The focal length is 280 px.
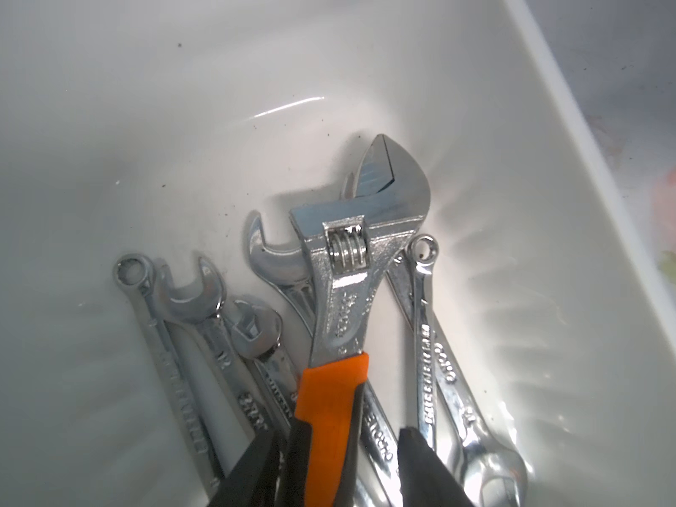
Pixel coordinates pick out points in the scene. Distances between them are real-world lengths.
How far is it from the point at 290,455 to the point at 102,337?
8.6 cm

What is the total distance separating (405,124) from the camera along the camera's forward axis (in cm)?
13.4

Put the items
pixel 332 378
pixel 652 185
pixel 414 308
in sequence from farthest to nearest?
pixel 652 185 → pixel 414 308 → pixel 332 378

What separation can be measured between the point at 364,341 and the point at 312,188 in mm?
67

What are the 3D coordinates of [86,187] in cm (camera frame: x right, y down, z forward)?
(-10.3, -2.5, 11.8)

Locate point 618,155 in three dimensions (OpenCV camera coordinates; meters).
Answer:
(0.146, -0.047, 0.152)

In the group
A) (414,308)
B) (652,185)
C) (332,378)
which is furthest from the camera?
(652,185)

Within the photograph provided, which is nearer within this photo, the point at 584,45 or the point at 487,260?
the point at 487,260

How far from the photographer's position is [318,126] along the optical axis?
0.132 metres

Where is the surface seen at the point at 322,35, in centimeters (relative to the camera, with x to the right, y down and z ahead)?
(-0.7, -9.3, 13.7)

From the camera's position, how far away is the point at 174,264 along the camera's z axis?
0.117 metres

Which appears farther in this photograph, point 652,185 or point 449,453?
point 652,185

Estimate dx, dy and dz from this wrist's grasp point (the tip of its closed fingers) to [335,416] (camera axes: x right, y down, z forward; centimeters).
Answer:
(-0.1, -0.4, 0.2)

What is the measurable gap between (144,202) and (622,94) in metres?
0.244

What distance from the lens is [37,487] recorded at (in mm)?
100

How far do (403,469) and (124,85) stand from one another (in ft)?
0.569

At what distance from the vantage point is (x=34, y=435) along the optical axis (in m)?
0.103

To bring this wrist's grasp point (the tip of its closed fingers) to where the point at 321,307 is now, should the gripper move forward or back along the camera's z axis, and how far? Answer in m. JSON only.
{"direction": "forward", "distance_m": 0.017}

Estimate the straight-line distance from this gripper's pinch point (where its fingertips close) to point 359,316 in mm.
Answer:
39

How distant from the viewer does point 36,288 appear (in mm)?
110

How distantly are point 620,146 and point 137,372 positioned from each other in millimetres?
250

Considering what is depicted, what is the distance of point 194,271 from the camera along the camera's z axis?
118 millimetres

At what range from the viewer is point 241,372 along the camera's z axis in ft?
0.371

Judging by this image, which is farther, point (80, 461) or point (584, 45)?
point (584, 45)

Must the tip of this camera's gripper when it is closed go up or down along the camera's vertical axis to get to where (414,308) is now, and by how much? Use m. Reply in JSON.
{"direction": "up", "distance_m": 0.033}

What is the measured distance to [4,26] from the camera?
4.82 inches

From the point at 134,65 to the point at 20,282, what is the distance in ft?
0.309
